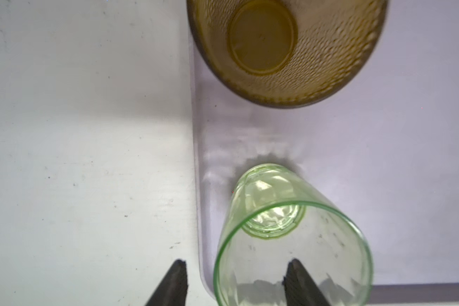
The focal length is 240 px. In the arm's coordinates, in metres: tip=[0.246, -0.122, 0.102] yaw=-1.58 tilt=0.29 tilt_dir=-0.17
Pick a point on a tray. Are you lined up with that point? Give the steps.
Tray: pixel (437, 152)
Going straight down, the gripper lands at: (229, 185)
Offset right in the picture ≈ 0.155 m
Offset up in the picture ≈ 0.023 m
Picture right, in the arm's axes = (cos(yaw), sin(yaw)) = (cos(-1.58), sin(-1.58)) = (-0.009, -1.000)
Picture up, in the arm's axes = (-sin(yaw), cos(yaw)) = (1.000, -0.009)
Move = offset right × picture right + offset up × picture up = 0.155 × (-0.009, -1.000) + 0.023 × (1.000, -0.009) = (0.022, -0.155) m
New position = tip + move = (0.246, -0.122) + (0.022, -0.155) = (0.268, -0.277) m
Distance to move = √(0.022² + (-0.155)²) = 0.157 m
Lined up (within 0.02 m)? 0.157 ≥ 0.02, so no
